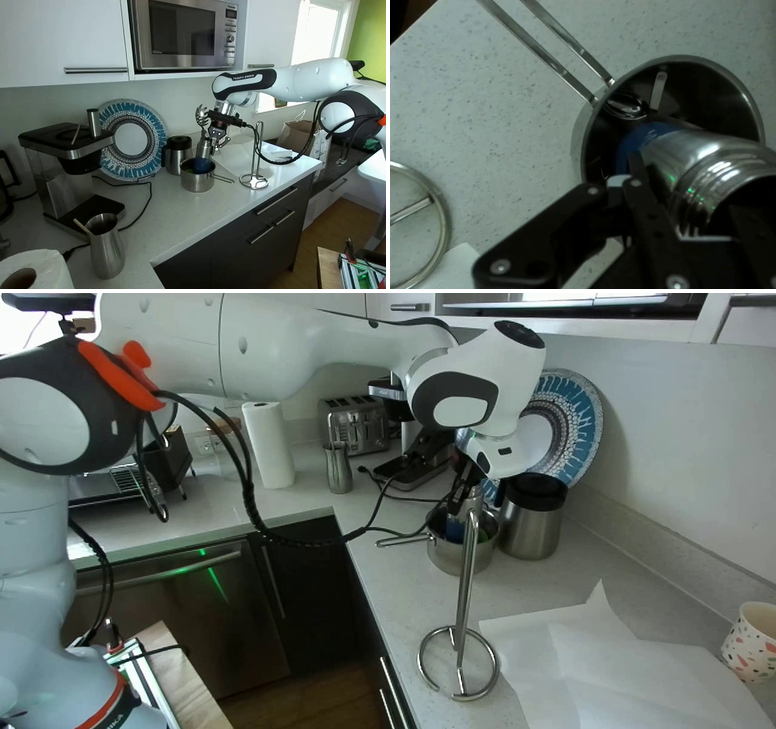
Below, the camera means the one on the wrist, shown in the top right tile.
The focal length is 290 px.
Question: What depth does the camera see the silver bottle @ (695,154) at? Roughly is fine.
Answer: It's roughly 14 centimetres from the lens.

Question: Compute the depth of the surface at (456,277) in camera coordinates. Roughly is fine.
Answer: Around 31 centimetres.

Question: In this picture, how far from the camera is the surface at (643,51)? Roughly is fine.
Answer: Looks like 33 centimetres.

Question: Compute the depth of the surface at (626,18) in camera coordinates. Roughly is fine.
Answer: 32 centimetres or so.

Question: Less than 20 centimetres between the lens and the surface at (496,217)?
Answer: no

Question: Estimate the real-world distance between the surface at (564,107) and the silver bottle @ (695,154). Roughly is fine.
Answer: My estimate is 20 centimetres.

